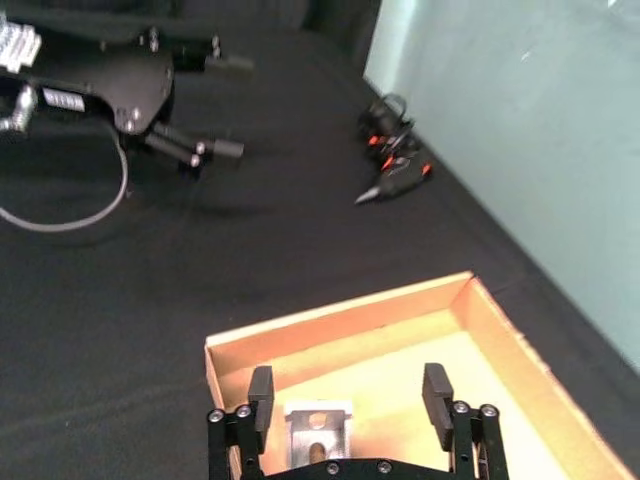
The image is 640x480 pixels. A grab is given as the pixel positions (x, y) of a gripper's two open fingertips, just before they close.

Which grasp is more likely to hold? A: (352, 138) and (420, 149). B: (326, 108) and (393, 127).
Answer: A

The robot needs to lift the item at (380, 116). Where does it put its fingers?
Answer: [[368, 161], [427, 152]]

